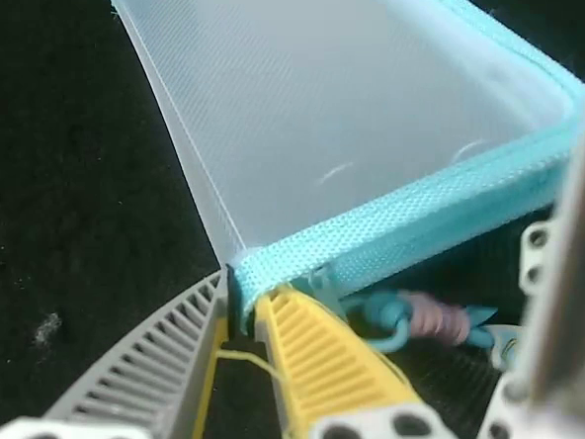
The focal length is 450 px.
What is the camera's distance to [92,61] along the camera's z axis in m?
0.220

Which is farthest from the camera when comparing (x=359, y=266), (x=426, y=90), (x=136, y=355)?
(x=426, y=90)

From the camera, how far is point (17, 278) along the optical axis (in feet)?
0.575

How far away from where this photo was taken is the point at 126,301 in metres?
0.171

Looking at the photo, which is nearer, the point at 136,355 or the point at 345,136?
the point at 136,355

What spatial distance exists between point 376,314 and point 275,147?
78 mm

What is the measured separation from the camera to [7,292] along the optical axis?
0.172 metres

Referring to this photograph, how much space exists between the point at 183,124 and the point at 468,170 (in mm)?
105

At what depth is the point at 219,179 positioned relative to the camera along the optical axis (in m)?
0.157

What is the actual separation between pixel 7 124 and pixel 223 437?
17.0cm

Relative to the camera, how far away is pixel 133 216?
0.618ft

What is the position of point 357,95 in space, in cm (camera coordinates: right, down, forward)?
(2.5, -4.8, 17.6)

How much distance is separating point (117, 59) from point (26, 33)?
0.183ft

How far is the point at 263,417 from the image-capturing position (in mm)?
161

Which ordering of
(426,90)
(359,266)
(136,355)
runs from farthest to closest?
(426,90) > (359,266) > (136,355)

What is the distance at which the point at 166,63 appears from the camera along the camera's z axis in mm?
177

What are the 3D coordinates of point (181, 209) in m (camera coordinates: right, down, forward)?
(-0.046, -0.004, 0.186)

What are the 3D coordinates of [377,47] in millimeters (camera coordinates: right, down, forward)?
(34, -68, 180)

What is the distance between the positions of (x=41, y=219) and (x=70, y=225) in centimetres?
1.3

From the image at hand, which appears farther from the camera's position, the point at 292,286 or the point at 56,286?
the point at 56,286

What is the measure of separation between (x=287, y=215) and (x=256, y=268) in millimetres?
61

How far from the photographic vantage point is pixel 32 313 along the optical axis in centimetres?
16.8

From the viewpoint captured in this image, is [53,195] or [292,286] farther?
[53,195]
